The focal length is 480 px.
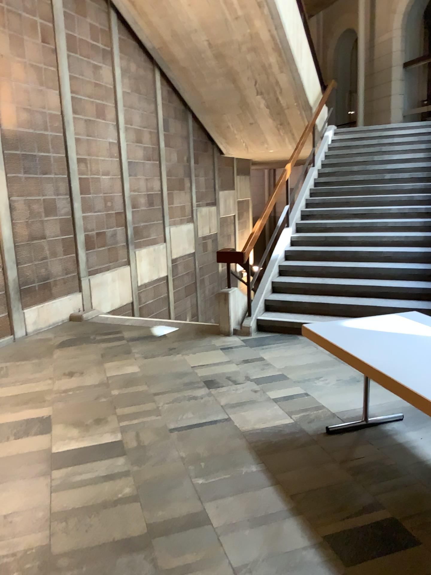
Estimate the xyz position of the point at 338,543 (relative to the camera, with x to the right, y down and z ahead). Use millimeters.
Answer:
(566, 1193, 2166)

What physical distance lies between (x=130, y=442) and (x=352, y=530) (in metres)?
1.47

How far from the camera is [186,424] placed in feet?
10.8

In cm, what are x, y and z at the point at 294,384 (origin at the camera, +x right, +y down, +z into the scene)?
(65, 84, 391)

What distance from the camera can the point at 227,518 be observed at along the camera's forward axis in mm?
2344

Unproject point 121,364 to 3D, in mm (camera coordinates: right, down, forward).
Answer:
(-873, 773, 4457)

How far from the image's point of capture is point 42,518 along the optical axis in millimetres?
2400

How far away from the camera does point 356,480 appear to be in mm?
2615

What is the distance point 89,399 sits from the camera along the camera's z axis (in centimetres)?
373

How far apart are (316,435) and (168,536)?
48.8 inches

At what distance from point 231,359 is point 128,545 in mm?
2421

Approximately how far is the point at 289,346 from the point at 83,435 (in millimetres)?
2358

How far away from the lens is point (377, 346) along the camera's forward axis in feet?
8.55

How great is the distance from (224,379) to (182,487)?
58.5 inches

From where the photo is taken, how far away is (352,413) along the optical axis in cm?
338

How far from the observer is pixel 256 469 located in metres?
2.75

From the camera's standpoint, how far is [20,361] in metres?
4.64
